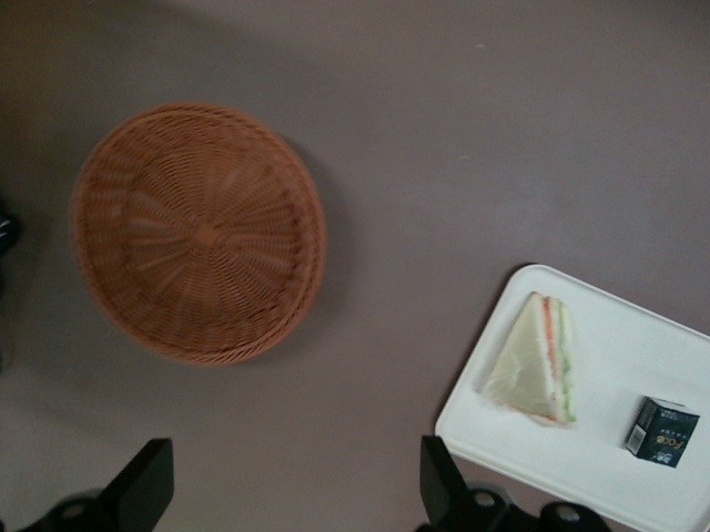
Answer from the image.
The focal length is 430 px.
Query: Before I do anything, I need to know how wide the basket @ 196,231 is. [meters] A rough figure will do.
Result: 0.29 meters
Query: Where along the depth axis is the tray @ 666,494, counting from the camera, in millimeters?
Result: 551 millimeters
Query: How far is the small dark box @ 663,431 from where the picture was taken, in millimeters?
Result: 508 millimeters
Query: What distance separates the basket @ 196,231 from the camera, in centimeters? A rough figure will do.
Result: 51 centimeters
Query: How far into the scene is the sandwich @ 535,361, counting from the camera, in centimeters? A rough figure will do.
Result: 53 centimeters
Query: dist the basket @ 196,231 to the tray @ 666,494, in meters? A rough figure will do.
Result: 0.68 meters
